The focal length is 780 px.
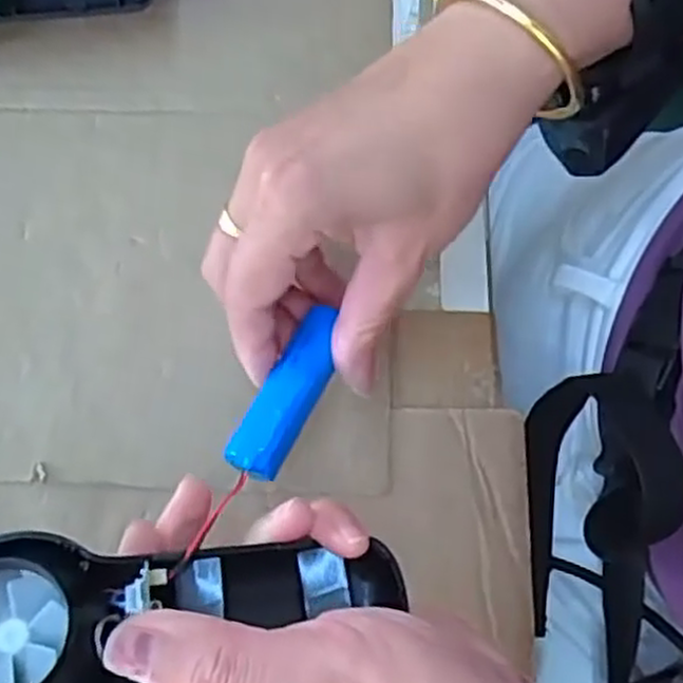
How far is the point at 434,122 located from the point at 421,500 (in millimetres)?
168

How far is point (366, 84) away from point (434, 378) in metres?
0.14

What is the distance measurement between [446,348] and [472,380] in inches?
0.71

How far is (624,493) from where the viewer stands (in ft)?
1.11

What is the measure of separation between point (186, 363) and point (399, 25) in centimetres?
19.8

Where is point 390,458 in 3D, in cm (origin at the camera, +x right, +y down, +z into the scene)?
(2.1, 5.1, 34.5)

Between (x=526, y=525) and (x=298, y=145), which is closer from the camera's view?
(x=298, y=145)

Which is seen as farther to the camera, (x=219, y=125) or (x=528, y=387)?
(x=528, y=387)

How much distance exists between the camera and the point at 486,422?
349 mm

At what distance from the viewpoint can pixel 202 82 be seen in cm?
36.6

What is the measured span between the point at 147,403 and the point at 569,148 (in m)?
0.21

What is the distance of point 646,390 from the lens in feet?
1.10

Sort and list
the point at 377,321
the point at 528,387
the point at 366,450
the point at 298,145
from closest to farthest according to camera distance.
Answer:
1. the point at 298,145
2. the point at 377,321
3. the point at 366,450
4. the point at 528,387

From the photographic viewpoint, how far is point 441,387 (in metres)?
0.35

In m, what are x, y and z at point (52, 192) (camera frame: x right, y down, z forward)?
(-0.138, -0.071, 0.358)

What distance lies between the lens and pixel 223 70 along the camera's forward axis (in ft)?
1.21

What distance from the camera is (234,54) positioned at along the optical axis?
14.50 inches

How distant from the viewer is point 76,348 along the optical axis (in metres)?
0.35

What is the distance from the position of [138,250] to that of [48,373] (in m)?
0.07

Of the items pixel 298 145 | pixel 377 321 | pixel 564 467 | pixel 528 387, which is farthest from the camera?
pixel 528 387

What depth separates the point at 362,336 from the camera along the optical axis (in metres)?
0.30

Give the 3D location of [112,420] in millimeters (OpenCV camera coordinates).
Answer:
(-101, 35, 342)

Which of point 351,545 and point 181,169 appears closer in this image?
point 351,545
